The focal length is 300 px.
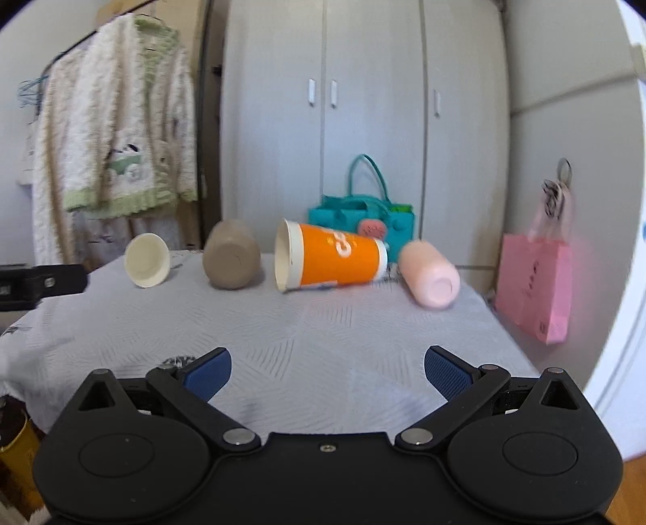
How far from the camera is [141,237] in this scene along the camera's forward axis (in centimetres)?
34.5

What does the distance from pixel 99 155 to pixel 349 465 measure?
0.823m

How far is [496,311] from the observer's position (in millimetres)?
928

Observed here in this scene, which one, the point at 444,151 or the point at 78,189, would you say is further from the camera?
the point at 444,151

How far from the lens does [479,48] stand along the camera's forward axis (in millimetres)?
753

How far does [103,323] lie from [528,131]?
1232 mm

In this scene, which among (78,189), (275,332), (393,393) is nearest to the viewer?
(393,393)

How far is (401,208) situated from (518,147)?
55.3cm

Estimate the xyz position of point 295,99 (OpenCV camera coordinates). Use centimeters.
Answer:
(-10.3, -59.7, 85.3)

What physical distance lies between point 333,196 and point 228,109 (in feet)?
1.571

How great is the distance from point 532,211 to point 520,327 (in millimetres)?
396

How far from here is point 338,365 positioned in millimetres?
235

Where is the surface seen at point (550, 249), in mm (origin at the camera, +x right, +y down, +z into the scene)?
(578, -82, 621)

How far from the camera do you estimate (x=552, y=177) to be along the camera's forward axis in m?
0.685

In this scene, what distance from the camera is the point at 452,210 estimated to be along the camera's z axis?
3.235ft

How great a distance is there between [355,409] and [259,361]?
9.0cm

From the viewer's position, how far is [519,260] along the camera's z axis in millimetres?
775

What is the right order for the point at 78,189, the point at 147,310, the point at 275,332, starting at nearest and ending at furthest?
1. the point at 275,332
2. the point at 147,310
3. the point at 78,189

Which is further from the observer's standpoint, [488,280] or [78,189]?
[488,280]

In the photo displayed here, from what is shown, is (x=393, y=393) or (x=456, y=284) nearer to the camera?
(x=393, y=393)

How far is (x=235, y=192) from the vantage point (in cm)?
96.7

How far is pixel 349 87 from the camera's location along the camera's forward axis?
0.839 meters

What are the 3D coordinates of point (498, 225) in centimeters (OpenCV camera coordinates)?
(65.4, -21.1, 100.4)
